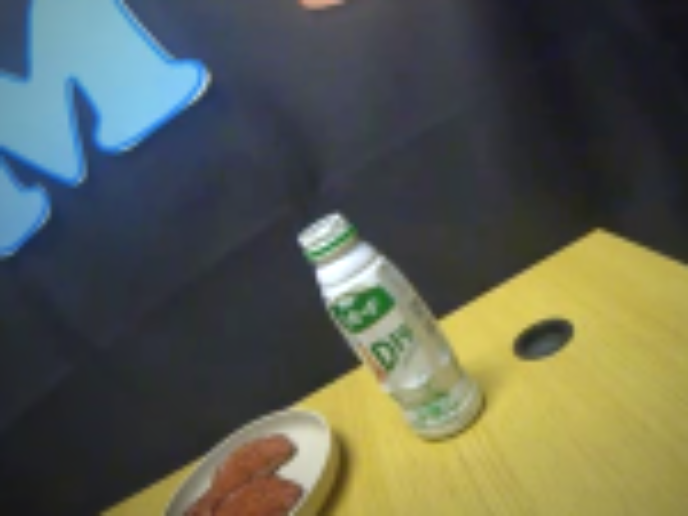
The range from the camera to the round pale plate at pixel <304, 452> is 49.0 centimetres.
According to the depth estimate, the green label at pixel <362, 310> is 36.2 centimetres from the camera.
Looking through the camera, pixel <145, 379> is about 64.1 centimetres away.
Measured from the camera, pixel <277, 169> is 59.9 centimetres away.
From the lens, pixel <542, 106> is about 58.8 centimetres away.
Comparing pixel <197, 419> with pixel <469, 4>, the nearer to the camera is pixel <469, 4>.
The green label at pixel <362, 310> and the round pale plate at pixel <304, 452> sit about 21.4 centimetres from each other.
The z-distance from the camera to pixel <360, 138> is 59.4 centimetres.
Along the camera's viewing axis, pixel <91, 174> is 59.3 centimetres out.
